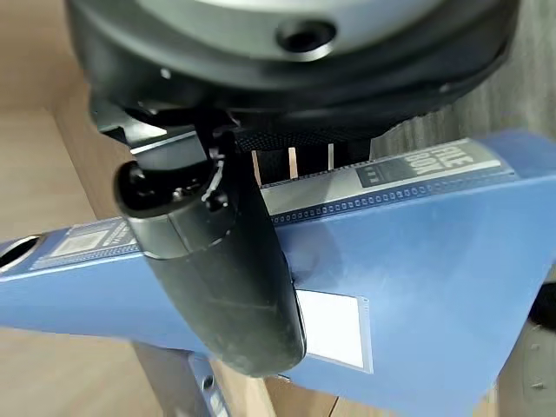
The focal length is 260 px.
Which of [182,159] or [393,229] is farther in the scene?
[393,229]

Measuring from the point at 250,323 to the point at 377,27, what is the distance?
84 mm

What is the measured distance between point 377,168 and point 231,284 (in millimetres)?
74

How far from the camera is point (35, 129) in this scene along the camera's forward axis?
1.349 ft

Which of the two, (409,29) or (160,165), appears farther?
(160,165)

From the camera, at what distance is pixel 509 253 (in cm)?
9.5

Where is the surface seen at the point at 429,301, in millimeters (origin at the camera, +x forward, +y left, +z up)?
(115, -67, -37)

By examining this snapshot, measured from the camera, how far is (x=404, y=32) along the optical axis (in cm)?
4.3

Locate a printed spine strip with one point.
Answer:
(392, 178)

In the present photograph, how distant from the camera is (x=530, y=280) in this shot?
0.325 feet

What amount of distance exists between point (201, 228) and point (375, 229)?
64 mm

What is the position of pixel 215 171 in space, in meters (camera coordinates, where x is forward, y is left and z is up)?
(0.064, 0.015, 0.011)

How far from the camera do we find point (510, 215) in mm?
88

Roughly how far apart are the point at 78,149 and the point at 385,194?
0.493m

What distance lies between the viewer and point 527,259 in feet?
0.310

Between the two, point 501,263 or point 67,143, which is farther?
point 67,143

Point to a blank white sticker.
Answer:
(334, 326)

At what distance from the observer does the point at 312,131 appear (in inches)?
2.79

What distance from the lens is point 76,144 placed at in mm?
420
